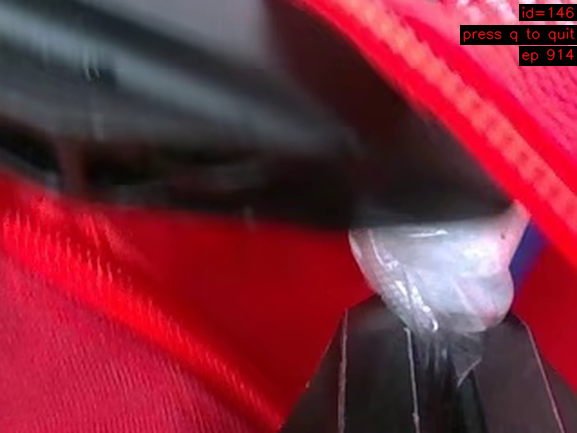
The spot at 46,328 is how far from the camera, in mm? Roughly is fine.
In camera coordinates, the spot at 46,328 has a depth of 117mm.

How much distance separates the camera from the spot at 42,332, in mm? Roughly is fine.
Looking through the camera, the spot at 42,332 is about 117mm away.

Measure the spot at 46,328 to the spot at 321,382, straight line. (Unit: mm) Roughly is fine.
distance from the spot at 46,328 to the spot at 321,382 is roughly 63mm

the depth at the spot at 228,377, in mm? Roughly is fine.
The spot at 228,377 sits 106mm from the camera.

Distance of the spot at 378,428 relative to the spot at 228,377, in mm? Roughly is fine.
The actual distance between the spot at 228,377 and the spot at 378,428 is close to 47mm.

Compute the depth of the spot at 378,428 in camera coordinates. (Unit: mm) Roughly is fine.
From the viewpoint of this photo, the spot at 378,428 is 63mm away.

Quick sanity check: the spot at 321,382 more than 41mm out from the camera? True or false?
True.

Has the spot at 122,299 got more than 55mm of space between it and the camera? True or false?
True.

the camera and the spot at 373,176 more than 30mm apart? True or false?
True.

